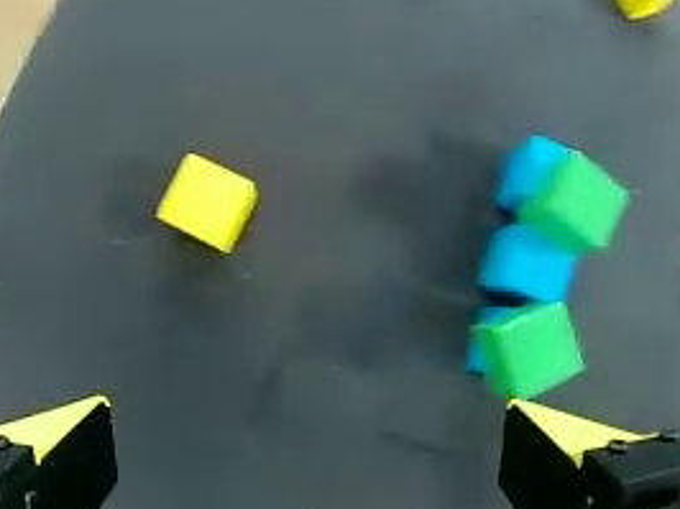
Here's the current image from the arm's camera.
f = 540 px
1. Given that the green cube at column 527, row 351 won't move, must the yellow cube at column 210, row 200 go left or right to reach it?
Right.
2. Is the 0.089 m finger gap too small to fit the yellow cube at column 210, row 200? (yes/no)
No.
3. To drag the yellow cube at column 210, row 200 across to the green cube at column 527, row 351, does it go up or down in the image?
Down.
